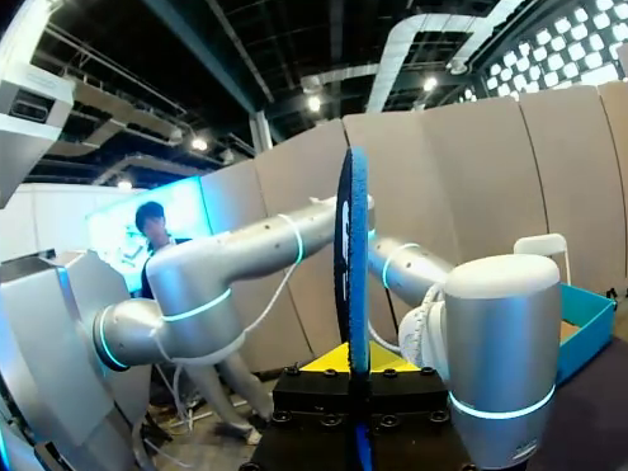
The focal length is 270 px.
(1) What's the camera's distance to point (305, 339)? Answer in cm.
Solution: 219.3 cm.
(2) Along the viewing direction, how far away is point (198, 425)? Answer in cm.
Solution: 167.8 cm.
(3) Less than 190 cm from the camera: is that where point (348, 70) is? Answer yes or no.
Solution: No.
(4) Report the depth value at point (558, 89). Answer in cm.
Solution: 115.8 cm.
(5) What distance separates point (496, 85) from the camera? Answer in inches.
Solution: 156.1 in.
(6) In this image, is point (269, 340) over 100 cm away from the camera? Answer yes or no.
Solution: Yes.
